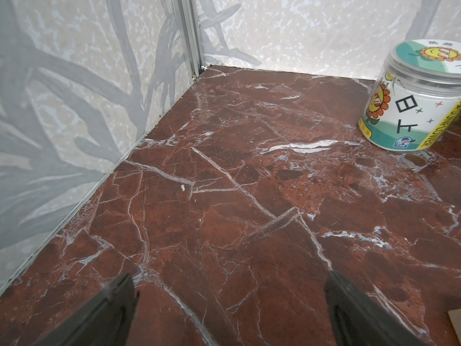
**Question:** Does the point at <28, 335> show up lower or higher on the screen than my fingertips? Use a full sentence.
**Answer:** In the 2D image, the point at <28, 335> appears lower than the fingertips.

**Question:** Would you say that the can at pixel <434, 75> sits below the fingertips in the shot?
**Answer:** No.

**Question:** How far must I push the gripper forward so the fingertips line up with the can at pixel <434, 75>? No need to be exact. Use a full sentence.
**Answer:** The approach-axis offset between the TCP and the can at pixel <434, 75> is 12 centimetres.

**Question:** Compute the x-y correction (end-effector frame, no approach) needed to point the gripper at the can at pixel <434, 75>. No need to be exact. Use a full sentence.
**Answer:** To point right at the can at pixel <434, 75>, I need to shift 18 centimetres right and 8 centimetres up.

